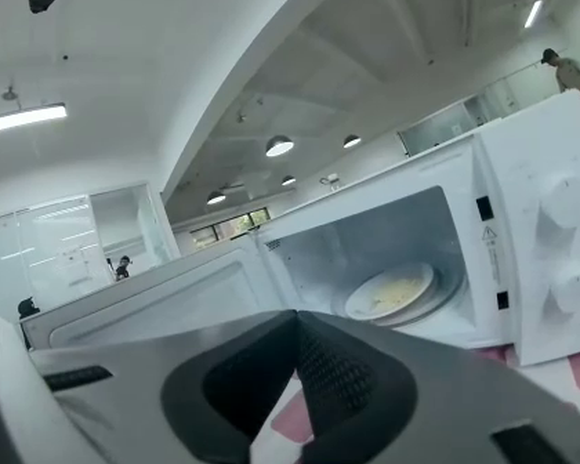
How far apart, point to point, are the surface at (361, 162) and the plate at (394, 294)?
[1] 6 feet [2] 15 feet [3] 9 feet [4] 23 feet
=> [2] 15 feet
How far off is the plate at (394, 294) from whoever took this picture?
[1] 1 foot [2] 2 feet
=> [1] 1 foot
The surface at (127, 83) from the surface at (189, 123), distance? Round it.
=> 5 feet
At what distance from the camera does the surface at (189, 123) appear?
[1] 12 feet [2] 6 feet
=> [2] 6 feet
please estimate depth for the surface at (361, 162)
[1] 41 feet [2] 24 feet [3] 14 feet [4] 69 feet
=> [3] 14 feet
